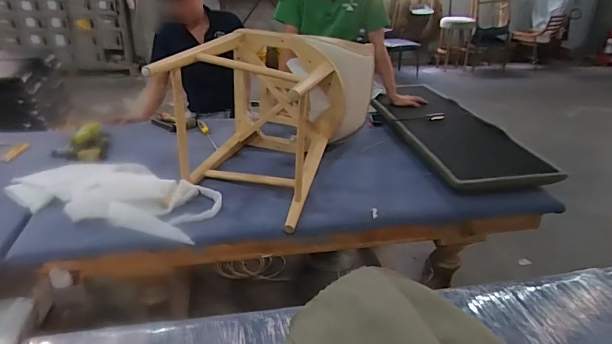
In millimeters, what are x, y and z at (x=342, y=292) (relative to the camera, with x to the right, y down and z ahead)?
(95, 310, 1119)

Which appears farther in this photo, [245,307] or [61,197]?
[245,307]

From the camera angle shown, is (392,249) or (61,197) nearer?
(61,197)

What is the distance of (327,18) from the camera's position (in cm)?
201.6

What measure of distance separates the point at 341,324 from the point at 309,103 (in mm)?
854

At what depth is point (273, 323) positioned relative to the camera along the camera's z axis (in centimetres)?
111.7

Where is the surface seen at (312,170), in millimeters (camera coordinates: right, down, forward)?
(24, -6, 1541)

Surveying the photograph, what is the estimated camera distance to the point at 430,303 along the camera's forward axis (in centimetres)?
106.8

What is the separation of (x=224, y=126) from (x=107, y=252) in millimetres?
968

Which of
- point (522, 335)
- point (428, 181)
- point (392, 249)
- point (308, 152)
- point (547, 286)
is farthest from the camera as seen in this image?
point (392, 249)

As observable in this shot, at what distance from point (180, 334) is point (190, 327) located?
0.028 m

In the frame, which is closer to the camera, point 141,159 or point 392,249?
point 141,159

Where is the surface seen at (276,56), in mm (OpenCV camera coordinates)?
(-106, -420, 1572)

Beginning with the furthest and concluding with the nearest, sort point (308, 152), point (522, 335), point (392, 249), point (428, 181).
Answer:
point (392, 249) > point (308, 152) > point (428, 181) > point (522, 335)

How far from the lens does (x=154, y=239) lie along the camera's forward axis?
1320 mm

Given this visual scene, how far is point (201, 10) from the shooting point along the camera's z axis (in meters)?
2.041

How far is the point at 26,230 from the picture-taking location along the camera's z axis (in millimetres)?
1303

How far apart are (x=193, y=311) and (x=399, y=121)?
1.243 meters

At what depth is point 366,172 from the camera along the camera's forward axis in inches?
62.09

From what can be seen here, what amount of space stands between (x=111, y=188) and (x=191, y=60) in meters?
0.476

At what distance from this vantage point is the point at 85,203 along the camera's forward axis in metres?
1.333

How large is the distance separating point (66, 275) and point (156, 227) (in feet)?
0.926

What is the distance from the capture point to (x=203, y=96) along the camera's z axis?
2.302 m
